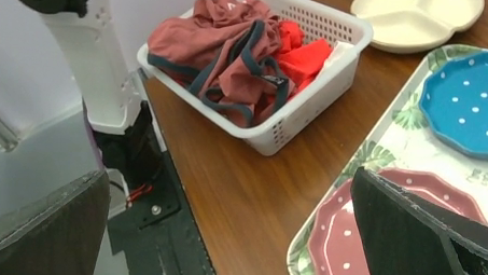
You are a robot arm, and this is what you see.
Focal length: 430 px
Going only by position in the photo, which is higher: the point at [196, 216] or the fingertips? the fingertips
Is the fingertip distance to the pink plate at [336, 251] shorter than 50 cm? yes
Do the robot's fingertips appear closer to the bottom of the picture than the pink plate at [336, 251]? no
